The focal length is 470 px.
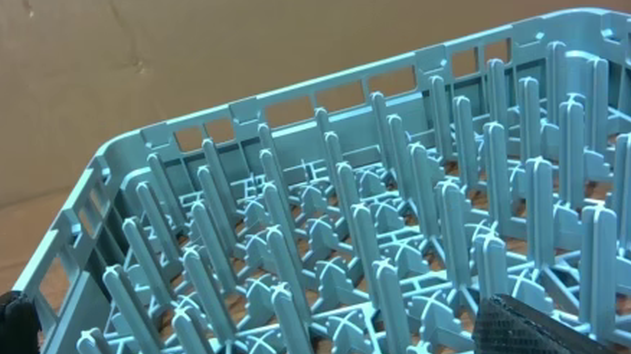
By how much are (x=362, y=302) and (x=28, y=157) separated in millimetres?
514

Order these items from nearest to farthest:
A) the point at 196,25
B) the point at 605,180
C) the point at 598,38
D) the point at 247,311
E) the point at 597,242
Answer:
the point at 597,242, the point at 247,311, the point at 605,180, the point at 598,38, the point at 196,25

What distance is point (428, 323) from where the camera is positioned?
0.296 m

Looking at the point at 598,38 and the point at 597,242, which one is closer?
the point at 597,242

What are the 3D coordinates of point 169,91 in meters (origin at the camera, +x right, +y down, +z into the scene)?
(-0.190, -0.111, 0.583)

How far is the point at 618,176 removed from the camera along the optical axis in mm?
316

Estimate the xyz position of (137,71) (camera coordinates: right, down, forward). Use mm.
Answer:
(-226, -134, 564)

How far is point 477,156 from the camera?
419mm

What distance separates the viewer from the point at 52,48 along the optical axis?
1.754 feet

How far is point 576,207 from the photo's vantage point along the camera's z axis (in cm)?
36.7

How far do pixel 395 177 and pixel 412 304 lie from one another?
0.170 metres

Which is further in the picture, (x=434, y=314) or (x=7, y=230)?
(x=7, y=230)

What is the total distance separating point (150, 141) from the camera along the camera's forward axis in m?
0.464

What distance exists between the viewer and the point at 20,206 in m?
0.614

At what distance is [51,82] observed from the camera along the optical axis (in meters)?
0.555

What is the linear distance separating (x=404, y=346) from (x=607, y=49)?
336 millimetres

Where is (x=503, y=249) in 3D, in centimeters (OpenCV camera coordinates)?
(9.7, 3.7, 26.1)

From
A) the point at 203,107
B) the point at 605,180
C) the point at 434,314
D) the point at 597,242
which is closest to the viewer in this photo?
the point at 597,242

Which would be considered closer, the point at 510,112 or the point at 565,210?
the point at 565,210

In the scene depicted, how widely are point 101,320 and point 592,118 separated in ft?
1.404

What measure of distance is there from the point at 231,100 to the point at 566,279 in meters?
0.422

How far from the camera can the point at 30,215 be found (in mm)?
584

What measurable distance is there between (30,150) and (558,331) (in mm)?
672
